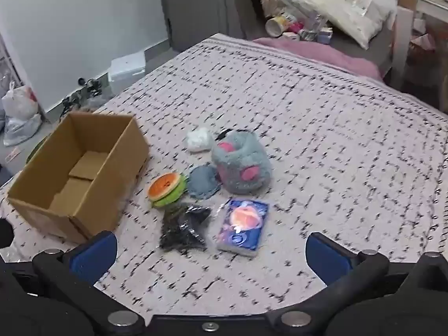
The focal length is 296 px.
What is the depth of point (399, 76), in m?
0.692
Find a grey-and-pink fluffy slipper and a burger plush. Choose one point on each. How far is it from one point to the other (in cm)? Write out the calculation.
Grey-and-pink fluffy slipper: pixel (241, 164), depth ≈ 38.3 cm
Burger plush: pixel (167, 189), depth ≈ 41.5 cm
Gap across the image ≈ 10.7 cm
Depth gap = 41.5 − 38.3 = 3.2 cm
Straight-line distance = √(gap across the image² + depth gap²) = √(10.7² + 3.2²) = 11.2 cm
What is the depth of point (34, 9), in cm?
110.7
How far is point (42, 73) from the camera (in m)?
1.284
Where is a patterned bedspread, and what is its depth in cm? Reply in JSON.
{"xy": [339, 123], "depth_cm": 49.4}
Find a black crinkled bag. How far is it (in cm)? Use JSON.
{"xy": [184, 228], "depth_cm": 36.2}
